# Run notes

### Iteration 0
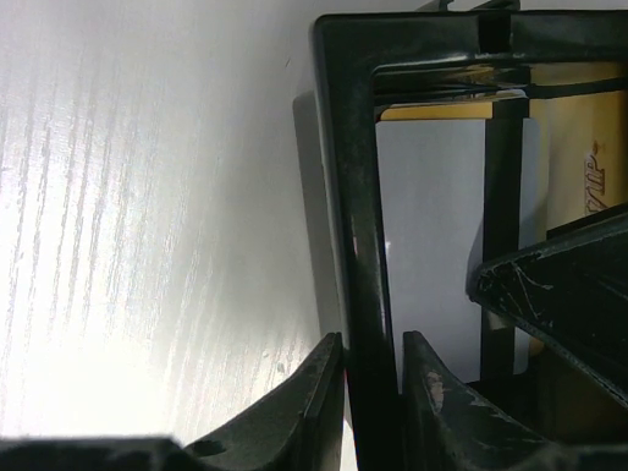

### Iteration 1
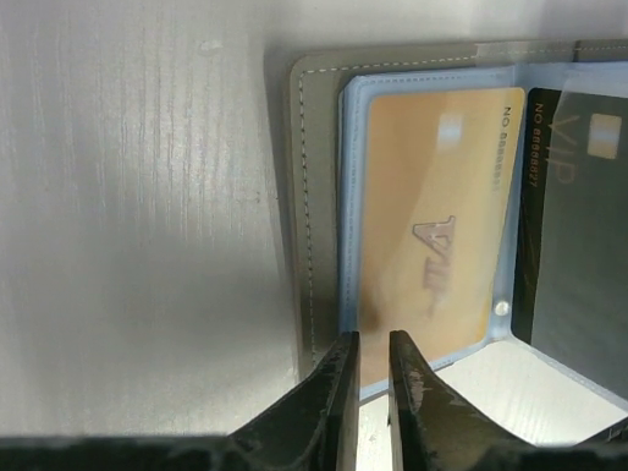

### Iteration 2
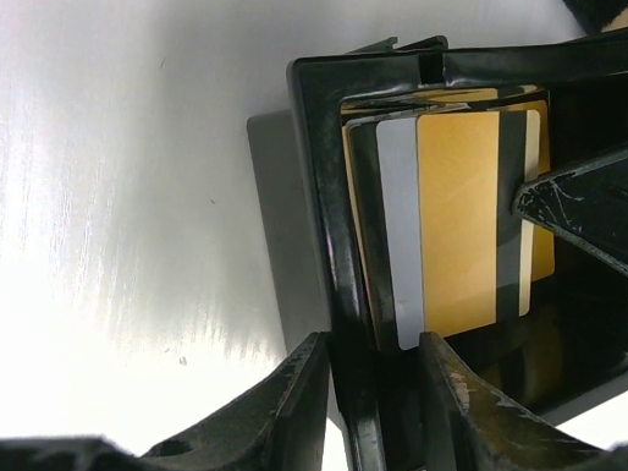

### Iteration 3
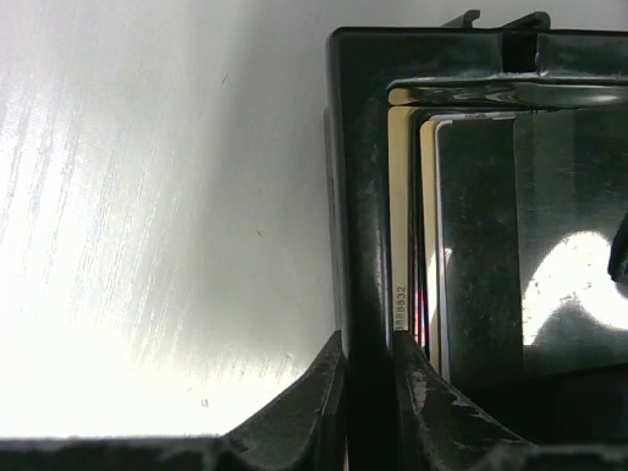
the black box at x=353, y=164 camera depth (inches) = 3.9
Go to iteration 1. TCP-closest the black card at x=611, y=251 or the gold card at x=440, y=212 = gold card
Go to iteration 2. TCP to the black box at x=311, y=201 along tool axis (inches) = 0.4
